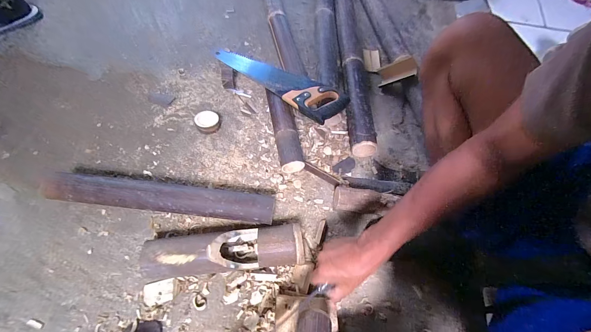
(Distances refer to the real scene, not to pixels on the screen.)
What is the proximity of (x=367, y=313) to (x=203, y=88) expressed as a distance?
2.337ft

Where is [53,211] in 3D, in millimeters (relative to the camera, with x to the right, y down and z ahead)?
(-520, 98, 557)

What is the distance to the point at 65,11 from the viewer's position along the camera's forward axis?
869 millimetres

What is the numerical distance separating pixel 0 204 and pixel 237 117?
0.542 metres

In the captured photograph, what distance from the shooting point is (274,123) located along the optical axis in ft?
2.186

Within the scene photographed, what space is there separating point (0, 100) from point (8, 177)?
0.847ft

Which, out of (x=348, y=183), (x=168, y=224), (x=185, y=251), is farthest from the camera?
(x=348, y=183)

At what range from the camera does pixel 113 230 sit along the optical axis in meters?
0.554

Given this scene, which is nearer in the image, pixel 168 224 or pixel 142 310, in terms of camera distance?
pixel 142 310

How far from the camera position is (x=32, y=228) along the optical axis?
0.539m

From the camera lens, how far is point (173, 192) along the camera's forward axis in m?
0.540

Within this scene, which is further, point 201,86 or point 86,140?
point 201,86

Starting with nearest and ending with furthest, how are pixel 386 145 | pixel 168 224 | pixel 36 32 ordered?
pixel 168 224
pixel 386 145
pixel 36 32

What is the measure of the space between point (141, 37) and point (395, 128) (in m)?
0.842

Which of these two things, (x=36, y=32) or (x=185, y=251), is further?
(x=36, y=32)

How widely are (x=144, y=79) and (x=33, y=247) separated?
48.6 cm

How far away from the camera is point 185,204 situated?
0.538m

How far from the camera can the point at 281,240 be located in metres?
0.517

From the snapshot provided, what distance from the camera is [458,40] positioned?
386 mm

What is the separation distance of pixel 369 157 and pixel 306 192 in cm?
19.6

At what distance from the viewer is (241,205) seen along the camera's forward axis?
1.764 ft

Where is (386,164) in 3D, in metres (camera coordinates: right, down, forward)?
(0.239, -0.004, 0.676)

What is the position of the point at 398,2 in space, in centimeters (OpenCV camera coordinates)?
(38.9, -61.6, 97.3)
